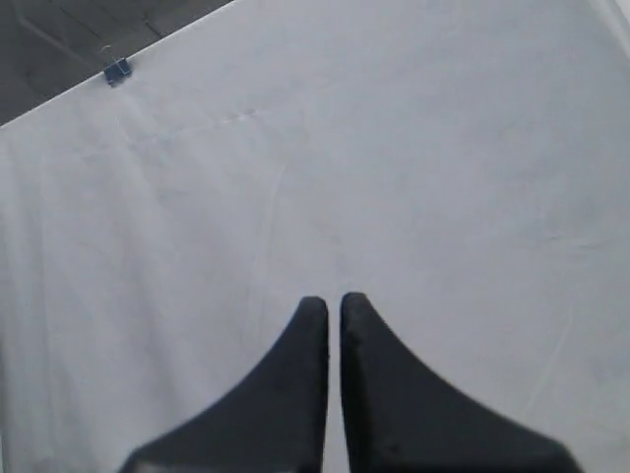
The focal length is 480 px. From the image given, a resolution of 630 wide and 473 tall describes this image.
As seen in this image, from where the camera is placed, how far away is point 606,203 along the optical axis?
2.148ft

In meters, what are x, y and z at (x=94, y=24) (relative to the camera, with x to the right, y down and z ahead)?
(-0.825, -0.720, 1.838)

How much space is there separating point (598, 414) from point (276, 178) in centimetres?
55.6

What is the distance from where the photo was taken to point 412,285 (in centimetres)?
70.5

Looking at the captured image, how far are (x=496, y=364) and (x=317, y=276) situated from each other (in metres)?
0.277

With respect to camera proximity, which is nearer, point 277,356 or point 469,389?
point 277,356

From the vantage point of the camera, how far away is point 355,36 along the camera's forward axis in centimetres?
82.2

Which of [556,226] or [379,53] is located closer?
[556,226]

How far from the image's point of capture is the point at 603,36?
27.45 inches

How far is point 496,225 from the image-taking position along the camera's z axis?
27.13 inches

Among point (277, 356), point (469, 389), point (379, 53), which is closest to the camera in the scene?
point (277, 356)

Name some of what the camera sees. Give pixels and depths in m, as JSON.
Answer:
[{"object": "small blue clip", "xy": [116, 69], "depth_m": 0.927}]

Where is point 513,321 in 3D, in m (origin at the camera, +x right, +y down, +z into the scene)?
(0.271, 0.143, 0.665)

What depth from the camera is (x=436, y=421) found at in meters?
0.063

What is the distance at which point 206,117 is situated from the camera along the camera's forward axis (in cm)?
86.1

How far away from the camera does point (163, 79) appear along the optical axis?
0.905 metres

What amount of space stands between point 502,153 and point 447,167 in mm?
78

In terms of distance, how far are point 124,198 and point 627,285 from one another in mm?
781
